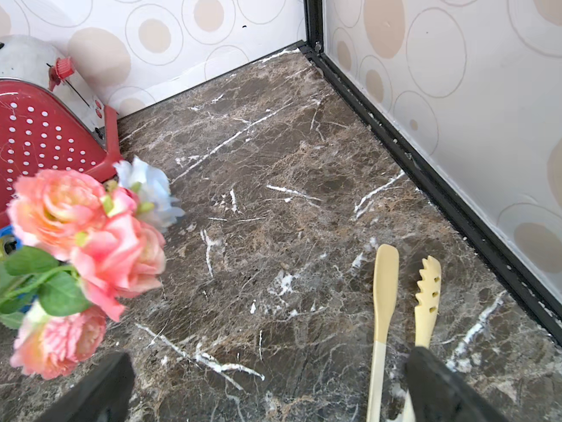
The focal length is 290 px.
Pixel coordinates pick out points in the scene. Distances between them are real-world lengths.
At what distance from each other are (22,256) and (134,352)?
0.175m

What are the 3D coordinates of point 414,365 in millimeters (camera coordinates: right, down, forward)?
(42, 45, 94)

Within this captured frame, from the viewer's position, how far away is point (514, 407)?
0.862 ft

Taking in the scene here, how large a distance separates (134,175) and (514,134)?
1.302ft

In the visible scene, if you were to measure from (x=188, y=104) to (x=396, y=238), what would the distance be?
0.450 metres

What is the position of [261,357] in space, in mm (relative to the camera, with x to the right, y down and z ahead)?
(-22, 146, 315)

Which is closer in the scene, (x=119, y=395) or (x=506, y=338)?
(x=119, y=395)

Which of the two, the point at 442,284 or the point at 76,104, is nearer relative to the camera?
the point at 442,284

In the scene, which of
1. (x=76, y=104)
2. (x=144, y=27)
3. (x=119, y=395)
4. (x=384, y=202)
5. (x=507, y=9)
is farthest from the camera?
(x=144, y=27)

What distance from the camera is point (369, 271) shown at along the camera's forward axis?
1.119 feet

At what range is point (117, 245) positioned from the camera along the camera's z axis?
0.721 ft

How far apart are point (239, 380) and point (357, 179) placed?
0.276 metres

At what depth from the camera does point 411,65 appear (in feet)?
1.370

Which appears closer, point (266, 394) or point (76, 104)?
point (266, 394)

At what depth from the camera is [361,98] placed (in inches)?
21.73

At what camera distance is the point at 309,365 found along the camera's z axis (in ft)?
0.996

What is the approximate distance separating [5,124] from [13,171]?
0.074 meters

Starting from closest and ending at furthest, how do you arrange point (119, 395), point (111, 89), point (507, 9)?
point (119, 395)
point (507, 9)
point (111, 89)

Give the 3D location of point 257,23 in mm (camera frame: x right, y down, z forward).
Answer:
(-50, -365, 586)

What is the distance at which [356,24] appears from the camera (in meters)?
0.503

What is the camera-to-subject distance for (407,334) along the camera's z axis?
0.303 m

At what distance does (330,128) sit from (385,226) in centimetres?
18.1

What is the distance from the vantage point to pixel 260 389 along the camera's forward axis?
11.81 inches
